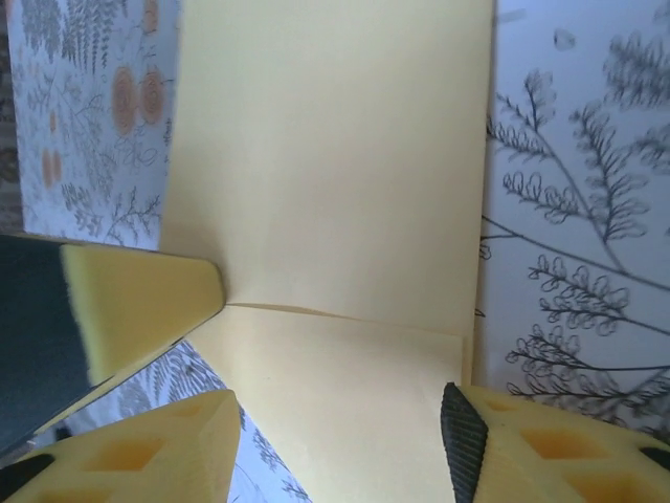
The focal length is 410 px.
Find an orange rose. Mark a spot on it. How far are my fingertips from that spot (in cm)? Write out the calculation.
Where the fingertips would meet: pixel (343, 407), depth ≈ 9.3 cm
Orange rose: pixel (124, 100), depth ≈ 24.1 cm
Forward = object depth - fingertip depth = 24.1 - 9.3 = 14.8 cm
Right of the fingertips ≈ -12.9 cm
Down from the fingertips ≈ -12.5 cm
Distance = √(forward² + right² + down²) = √(14.8² + (-12.9)² + (-12.5)²) = 23.3 cm
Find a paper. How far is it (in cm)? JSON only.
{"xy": [327, 172], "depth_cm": 12.1}
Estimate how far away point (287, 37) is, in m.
0.128
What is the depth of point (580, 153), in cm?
8.0
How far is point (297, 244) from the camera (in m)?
0.129
